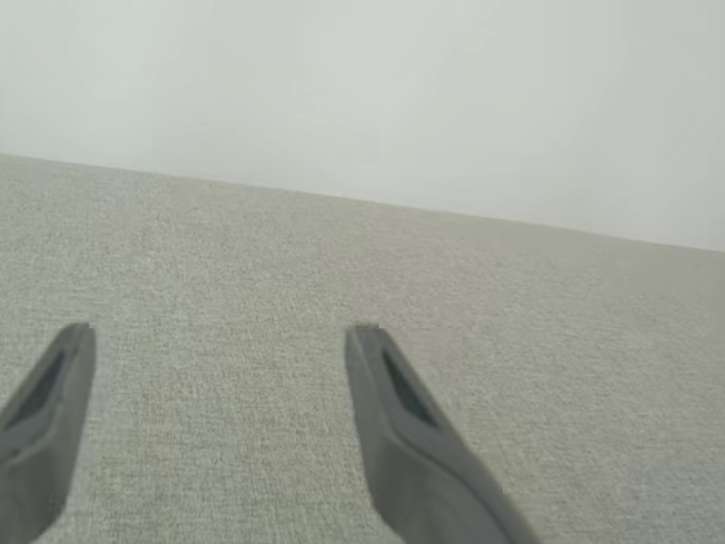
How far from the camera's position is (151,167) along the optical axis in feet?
1.734

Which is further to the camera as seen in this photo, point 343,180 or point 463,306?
point 343,180

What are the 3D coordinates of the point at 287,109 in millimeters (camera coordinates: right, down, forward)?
(-64, -141, 553)

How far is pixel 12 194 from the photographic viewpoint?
1.008ft

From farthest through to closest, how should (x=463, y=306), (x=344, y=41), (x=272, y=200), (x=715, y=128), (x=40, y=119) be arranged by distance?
1. (x=715, y=128)
2. (x=344, y=41)
3. (x=40, y=119)
4. (x=272, y=200)
5. (x=463, y=306)

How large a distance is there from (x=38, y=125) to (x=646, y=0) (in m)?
0.544

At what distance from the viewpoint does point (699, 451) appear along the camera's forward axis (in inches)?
11.95

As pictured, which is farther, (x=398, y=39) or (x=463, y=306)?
(x=398, y=39)

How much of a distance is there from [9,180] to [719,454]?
0.368 metres

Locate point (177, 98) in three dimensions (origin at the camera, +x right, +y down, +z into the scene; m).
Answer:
(-0.150, -0.144, 0.509)

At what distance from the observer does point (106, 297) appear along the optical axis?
0.821 ft

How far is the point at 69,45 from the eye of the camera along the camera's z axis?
0.452 metres

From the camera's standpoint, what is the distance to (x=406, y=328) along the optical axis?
305mm

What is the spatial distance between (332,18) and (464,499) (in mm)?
509

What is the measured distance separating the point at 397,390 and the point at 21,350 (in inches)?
6.82

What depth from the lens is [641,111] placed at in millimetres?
698

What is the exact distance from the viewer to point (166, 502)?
0.183 metres

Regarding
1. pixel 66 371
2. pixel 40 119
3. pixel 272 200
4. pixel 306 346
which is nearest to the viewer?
pixel 66 371

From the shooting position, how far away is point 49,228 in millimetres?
285

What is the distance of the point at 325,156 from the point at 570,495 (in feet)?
1.323

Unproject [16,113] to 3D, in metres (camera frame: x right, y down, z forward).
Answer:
(-0.272, -0.128, 0.461)

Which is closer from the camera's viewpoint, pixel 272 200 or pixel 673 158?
pixel 272 200

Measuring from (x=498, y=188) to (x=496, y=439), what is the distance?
0.457 m
